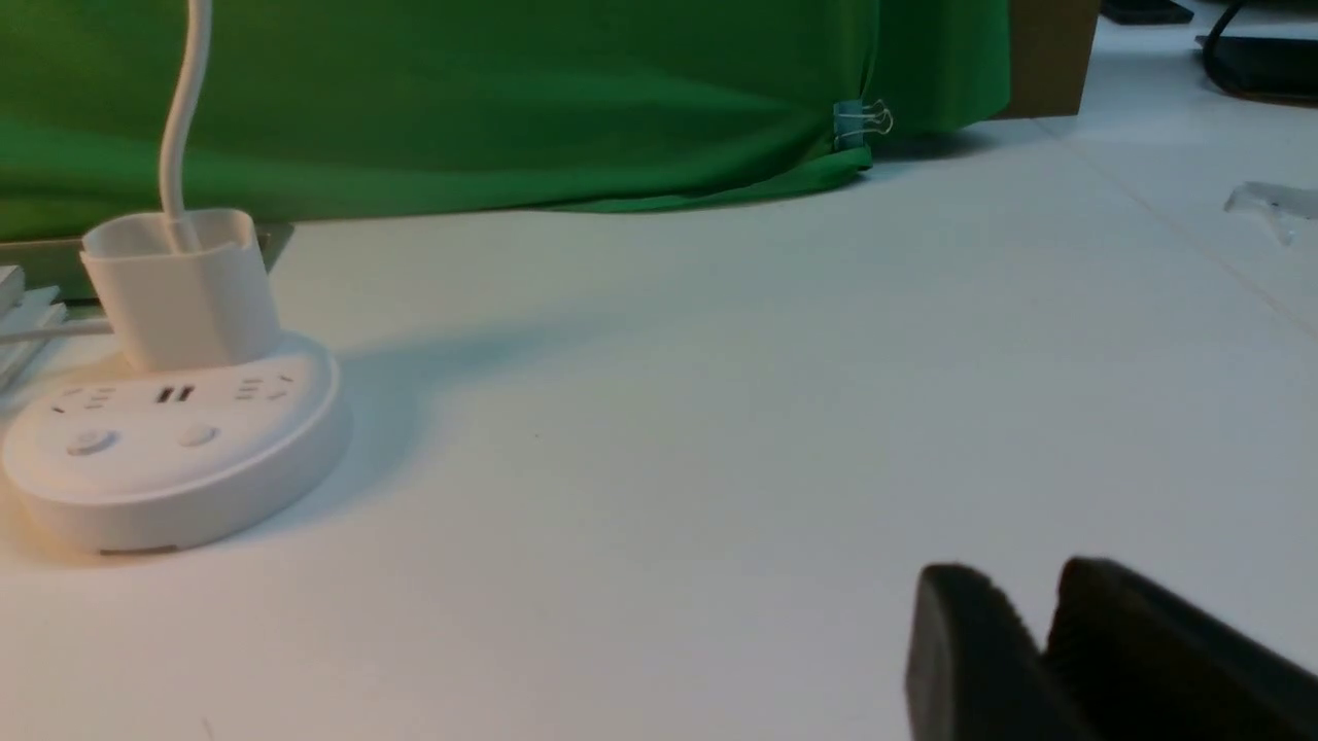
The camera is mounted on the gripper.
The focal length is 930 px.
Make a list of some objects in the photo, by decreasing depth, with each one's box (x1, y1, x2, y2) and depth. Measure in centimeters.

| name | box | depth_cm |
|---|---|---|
| black electronic device | [1200, 0, 1318, 104] | 84.7 |
| cardboard box | [996, 0, 1100, 118] | 76.2 |
| green cloth | [0, 0, 1006, 240] | 59.6 |
| white power adapter | [3, 0, 351, 552] | 38.4 |
| white round power strip | [3, 333, 351, 552] | 36.1 |

